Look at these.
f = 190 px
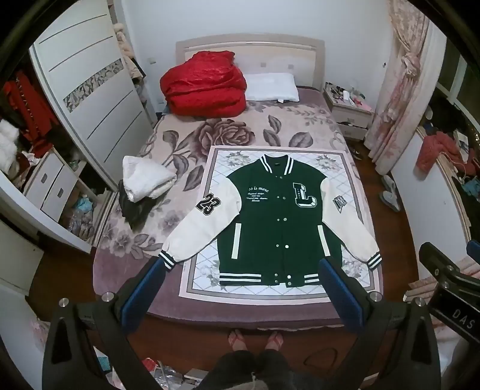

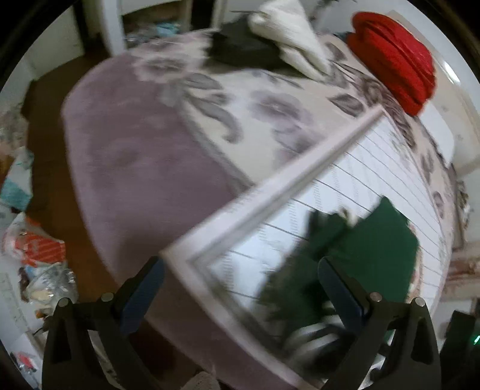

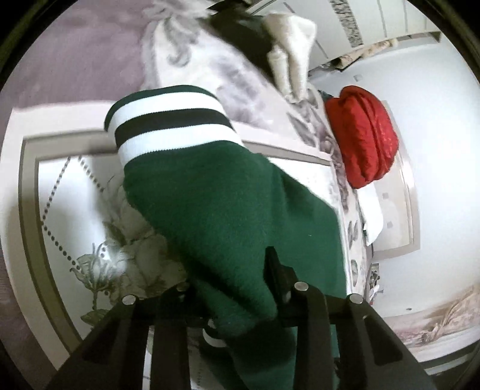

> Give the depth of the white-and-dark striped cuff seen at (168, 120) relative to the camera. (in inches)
3.6 in.
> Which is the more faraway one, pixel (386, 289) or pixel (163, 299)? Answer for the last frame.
Pixel (386, 289).
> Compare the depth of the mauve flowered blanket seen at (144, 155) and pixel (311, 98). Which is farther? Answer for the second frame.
Pixel (311, 98).
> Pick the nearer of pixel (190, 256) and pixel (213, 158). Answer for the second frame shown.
Pixel (190, 256).
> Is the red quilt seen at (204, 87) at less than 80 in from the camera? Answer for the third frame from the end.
Yes.
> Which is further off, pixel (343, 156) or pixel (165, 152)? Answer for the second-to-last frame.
Pixel (343, 156).
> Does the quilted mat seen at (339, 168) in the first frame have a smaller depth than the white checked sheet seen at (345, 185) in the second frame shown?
No.
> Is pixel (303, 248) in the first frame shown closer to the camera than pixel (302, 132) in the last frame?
No.
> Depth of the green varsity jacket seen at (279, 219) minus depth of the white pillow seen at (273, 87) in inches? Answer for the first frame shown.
-22.4 in.
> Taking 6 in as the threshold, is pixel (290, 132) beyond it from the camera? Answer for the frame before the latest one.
Yes.
